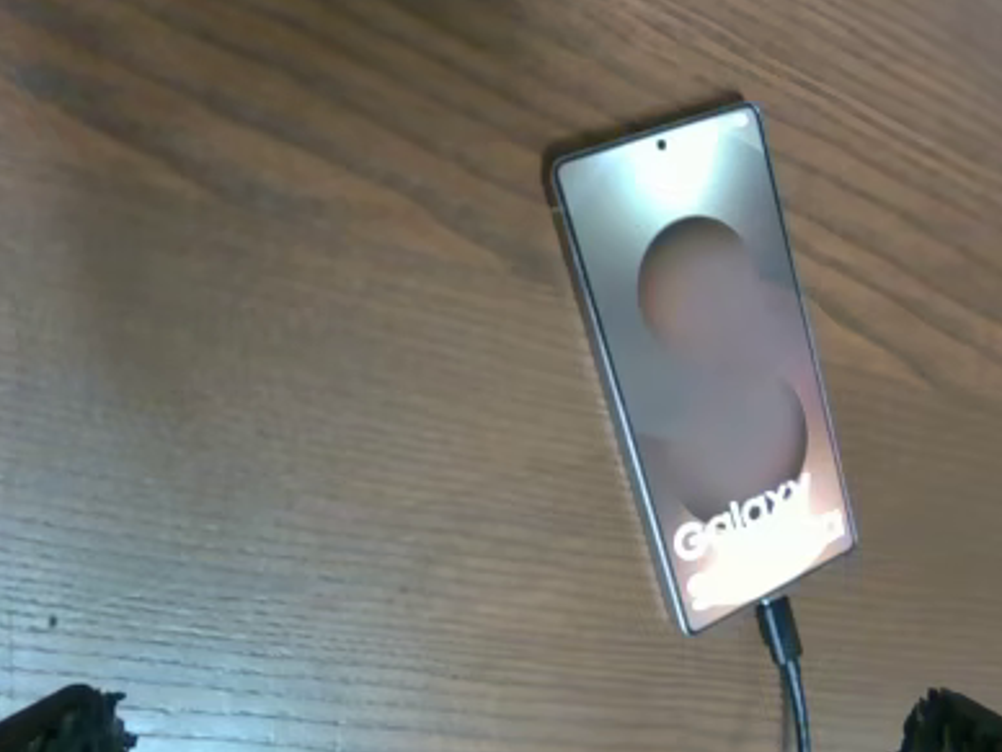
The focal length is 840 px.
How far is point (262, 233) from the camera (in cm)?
22.1
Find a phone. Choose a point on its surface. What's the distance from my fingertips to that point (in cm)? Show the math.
Where the fingertips would meet: at (509, 740), depth ≈ 9.5 cm
Phone: at (670, 205), depth ≈ 26.0 cm
Forward = object depth - fingertip depth = 26.0 - 9.5 = 16.5 cm
Right of the fingertips ≈ 4.8 cm
Down from the fingertips ≈ -10.7 cm
Total distance = √(forward² + right² + down²) = √(16.5² + 4.8² + (-10.7)²) = 20.2 cm
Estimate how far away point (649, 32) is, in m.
0.261
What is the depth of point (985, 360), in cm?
33.8
